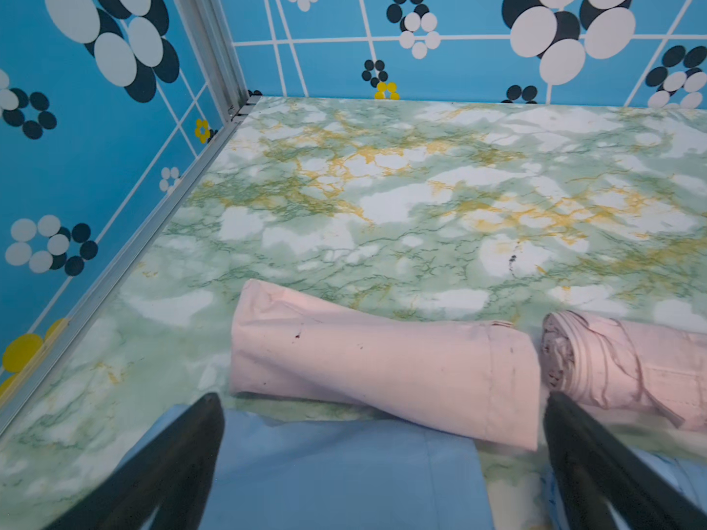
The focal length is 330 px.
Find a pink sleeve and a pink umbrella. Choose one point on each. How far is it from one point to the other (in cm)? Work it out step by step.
Pink sleeve: pixel (375, 364), depth ≈ 18.0 cm
Pink umbrella: pixel (685, 379), depth ≈ 17.3 cm
Gap across the image ≈ 16.3 cm
Depth gap = 18.0 - 17.3 = 0.7 cm
Total distance = √(gap across the image² + depth gap²) = √(16.3² + 0.7²) = 16.3 cm
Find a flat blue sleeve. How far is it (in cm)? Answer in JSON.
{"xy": [323, 477], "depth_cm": 15.8}
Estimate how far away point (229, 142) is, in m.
0.415
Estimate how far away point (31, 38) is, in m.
0.263
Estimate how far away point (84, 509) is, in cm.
5.7
